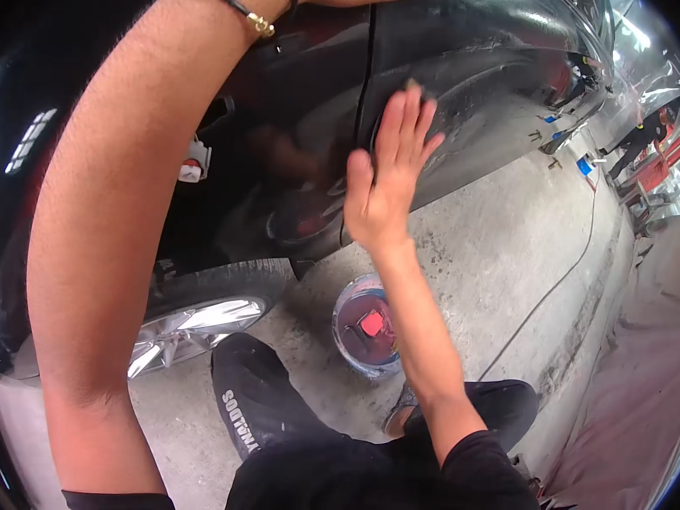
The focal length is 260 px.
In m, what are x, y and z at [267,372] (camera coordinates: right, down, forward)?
(-0.160, 0.259, 0.526)

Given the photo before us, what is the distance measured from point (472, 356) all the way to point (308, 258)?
0.79 metres

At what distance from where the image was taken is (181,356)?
62.6 centimetres

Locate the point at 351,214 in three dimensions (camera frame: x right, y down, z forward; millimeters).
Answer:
(12, -43, 279)

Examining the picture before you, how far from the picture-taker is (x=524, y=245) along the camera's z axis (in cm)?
114.5

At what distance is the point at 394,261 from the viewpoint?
30.8 cm

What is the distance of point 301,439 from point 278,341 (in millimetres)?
410

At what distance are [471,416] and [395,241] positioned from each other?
25.2 centimetres

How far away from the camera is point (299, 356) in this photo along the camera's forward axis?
797mm

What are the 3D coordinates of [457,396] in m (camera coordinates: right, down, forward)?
(0.154, 0.183, 0.282)

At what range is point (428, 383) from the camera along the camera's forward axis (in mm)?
303

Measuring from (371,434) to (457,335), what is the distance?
488 millimetres

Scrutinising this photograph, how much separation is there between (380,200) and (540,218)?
5.052ft

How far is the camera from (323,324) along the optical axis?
85.5 cm

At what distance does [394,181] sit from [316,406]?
74.3 centimetres

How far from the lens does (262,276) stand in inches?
16.62

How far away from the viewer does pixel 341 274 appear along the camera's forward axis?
0.92 m

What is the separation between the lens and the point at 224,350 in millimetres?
529
